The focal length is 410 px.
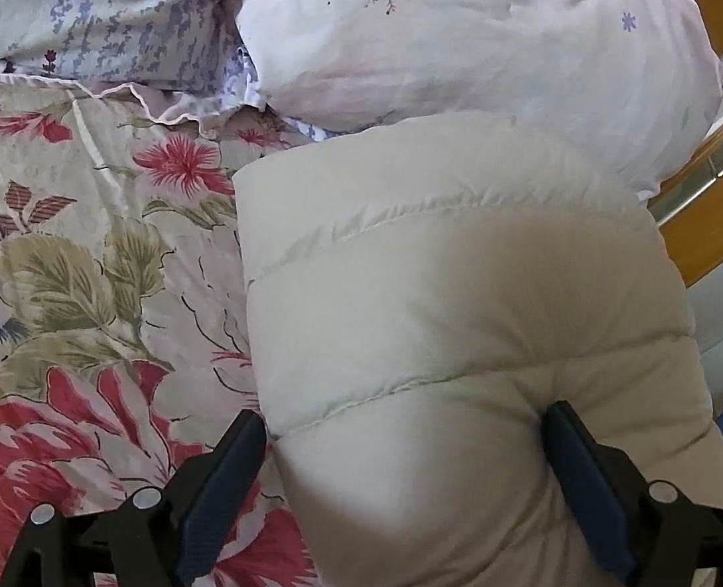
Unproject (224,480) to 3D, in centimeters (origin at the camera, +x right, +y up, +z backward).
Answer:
(-3.4, -4.4, -8.7)

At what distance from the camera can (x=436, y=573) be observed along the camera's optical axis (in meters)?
0.084

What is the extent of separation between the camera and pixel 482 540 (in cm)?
8.5

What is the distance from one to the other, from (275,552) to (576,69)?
321 mm

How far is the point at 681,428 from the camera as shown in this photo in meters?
0.102

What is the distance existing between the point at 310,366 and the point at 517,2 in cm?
24.5

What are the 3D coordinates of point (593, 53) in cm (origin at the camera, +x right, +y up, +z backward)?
(16.2, 17.7, -22.2)

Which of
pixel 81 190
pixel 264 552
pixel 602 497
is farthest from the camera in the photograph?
pixel 81 190

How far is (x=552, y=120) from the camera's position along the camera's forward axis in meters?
0.247

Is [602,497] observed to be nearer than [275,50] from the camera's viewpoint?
Yes

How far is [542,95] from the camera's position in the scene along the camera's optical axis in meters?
0.234

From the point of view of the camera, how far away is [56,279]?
4.73 inches

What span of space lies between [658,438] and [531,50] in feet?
0.769

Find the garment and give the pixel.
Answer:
(483, 314)

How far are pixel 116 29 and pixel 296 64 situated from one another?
0.107 m

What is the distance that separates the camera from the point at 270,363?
124 millimetres

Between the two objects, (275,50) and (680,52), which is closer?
(275,50)

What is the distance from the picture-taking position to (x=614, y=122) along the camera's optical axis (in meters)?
0.258
